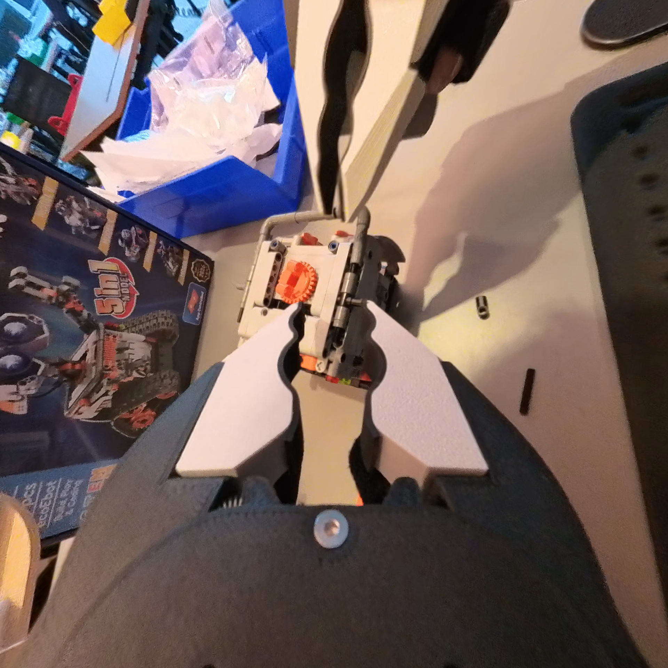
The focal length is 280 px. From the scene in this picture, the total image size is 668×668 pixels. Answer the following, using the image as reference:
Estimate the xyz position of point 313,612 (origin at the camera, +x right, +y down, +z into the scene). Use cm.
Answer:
(-0.3, 4.0, 4.0)

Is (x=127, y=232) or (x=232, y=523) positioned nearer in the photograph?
(x=232, y=523)

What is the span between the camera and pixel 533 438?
188mm

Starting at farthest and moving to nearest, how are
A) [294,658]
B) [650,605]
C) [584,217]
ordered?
[584,217]
[650,605]
[294,658]

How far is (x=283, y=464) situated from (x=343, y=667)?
0.131ft

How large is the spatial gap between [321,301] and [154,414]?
11.06 inches

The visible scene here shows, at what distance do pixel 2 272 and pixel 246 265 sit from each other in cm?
21.1

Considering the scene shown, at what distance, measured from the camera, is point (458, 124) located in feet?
0.865

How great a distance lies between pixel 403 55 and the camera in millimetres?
104

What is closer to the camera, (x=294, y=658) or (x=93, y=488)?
(x=294, y=658)

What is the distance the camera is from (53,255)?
24.7 cm

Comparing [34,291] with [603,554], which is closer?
[603,554]

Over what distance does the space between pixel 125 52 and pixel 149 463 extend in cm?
265.5

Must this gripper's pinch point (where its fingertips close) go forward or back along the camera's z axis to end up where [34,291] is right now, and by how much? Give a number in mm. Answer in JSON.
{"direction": "forward", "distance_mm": 85}

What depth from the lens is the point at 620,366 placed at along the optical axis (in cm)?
17.2

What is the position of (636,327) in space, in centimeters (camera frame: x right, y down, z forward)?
(17.9, -0.4, 16.5)

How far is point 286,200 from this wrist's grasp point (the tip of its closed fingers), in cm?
22.2

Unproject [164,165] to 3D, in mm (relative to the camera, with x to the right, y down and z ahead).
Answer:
(-179, -178, 296)

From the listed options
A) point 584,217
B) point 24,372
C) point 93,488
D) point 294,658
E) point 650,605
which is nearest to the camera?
point 294,658

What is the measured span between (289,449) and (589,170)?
269 millimetres

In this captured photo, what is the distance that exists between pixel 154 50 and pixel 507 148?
9.090 ft

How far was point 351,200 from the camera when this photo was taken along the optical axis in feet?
0.465

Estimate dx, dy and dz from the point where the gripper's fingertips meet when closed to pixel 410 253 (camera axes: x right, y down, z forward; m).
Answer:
(0.071, -0.059, 0.108)

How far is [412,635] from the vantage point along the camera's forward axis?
38 millimetres

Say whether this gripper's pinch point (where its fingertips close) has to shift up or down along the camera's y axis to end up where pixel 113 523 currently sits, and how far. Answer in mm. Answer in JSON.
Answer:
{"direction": "down", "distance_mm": 52}

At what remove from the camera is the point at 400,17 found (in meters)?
0.101

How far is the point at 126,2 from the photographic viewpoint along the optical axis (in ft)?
5.598
